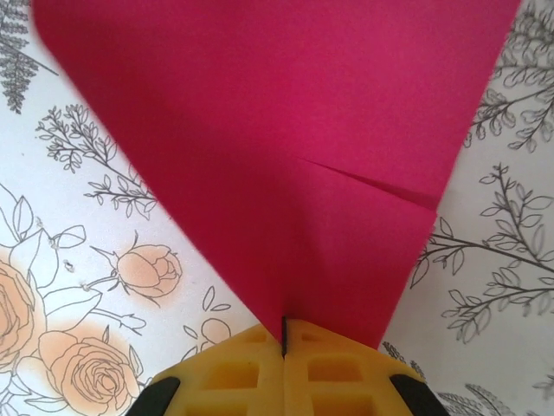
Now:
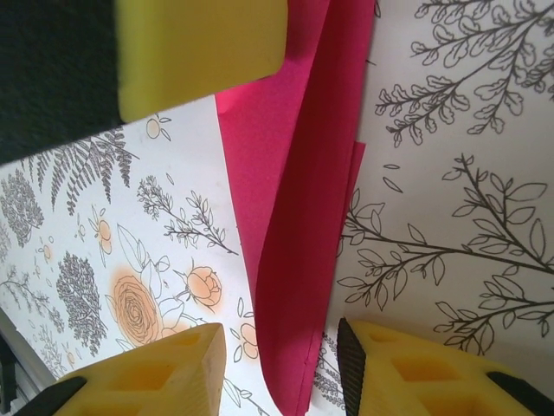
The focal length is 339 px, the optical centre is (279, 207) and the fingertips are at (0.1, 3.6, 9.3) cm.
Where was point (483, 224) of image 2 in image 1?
[502, 225]
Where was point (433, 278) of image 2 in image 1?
[451, 268]
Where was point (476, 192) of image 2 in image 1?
[503, 197]
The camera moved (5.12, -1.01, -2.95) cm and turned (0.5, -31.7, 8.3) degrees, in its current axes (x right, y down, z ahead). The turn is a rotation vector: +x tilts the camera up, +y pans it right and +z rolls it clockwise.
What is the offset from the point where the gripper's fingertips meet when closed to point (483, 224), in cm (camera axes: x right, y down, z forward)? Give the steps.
Same point in image 1: (502, 225)
Lens distortion: small
With the camera's turn undone = (502, 225) rotated by (-0.5, 31.7, -8.3) degrees = (1008, 160)
Shift in x = 1008 - 483 = 525 px
Pixels from centre = 1008 - 279 = 729 px
Depth = (focal length * move right - pixels from centre * move ahead) / shift = (339 * 5.12 - 729 * (-2.95)) / 525 = (1735.68 - (-2150.55)) / 525 = 3886.23 / 525 = 7.4 cm
Right of the camera = (x - centre x) * depth / focal length = (483 - 279) * 7.4 / 339 = 4.5 cm
Down from the camera = (y - centre y) * depth / focal length = (224 - 207) * 7.4 / 339 = 0.4 cm
From the fingertips = (right, down, depth) - fingertips = (4.5, 0.4, 7.4) - (0.1, 3.6, 9.3) = (4.4, -3.2, -1.9) cm
Between the fingers? no
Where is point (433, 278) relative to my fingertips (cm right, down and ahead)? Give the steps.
Same point in image 1: (451, 268)
Lens distortion: small
With the camera's turn undone = (451, 268) rotated by (-0.5, 31.7, -8.3) degrees = (852, 252)
Shift in x = 852 - 433 = 419 px
Pixels from centre = 852 - 279 = 573 px
Depth = (focal length * move right - pixels from centre * move ahead) / shift = (339 * 5.12 - 573 * (-2.95)) / 419 = (1735.68 - (-1690.35)) / 419 = 3426.03 / 419 = 8.2 cm
Right of the camera = (x - centre x) * depth / focal length = (433 - 279) * 8.2 / 339 = 3.7 cm
Down from the camera = (y - centre y) * depth / focal length = (278 - 207) * 8.2 / 339 = 1.7 cm
From the fingertips = (right, down, depth) - fingertips = (3.7, 1.7, 8.2) - (0.1, 3.6, 9.3) = (3.6, -1.9, -1.1) cm
Between the fingers? no
